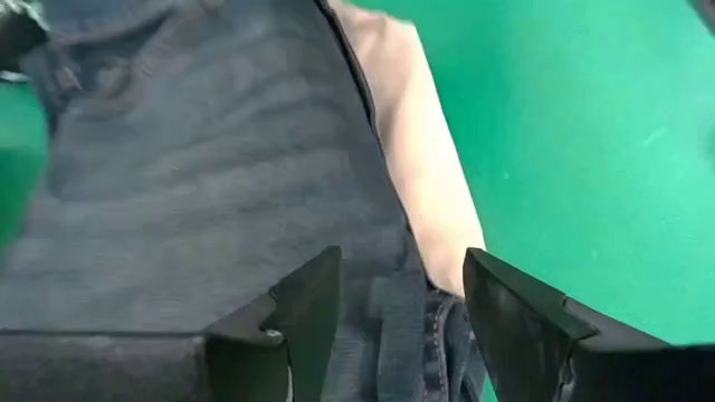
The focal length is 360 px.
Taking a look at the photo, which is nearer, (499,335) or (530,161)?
(499,335)

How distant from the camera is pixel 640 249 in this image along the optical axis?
21.0 centimetres

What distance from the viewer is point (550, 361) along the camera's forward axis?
2.43 inches

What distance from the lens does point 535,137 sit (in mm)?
245

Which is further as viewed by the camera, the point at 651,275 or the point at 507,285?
the point at 651,275

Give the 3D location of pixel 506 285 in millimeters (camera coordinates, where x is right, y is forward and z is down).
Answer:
(31, 78, 17)

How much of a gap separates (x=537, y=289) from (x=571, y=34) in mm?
263

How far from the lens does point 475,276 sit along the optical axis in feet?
0.303

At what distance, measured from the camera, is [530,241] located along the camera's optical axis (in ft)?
0.740

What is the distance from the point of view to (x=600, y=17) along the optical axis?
26.1 cm

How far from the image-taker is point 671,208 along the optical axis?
0.699ft

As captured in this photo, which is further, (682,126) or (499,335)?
(682,126)

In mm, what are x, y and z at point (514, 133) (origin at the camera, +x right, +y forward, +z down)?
(107, 250, -49)

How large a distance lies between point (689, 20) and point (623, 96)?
0.234ft

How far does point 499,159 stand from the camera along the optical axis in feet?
0.810

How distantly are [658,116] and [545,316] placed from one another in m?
0.242

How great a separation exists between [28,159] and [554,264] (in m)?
0.480

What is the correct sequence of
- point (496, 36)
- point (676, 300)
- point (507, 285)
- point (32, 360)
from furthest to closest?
point (496, 36) > point (676, 300) > point (507, 285) > point (32, 360)

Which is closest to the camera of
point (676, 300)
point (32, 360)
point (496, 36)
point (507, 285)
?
point (32, 360)

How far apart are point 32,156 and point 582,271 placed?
19.37 inches

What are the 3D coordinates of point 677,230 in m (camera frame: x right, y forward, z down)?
(0.185, 0.209, 0.015)

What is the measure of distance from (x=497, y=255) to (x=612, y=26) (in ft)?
0.618

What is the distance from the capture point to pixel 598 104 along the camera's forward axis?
242 millimetres
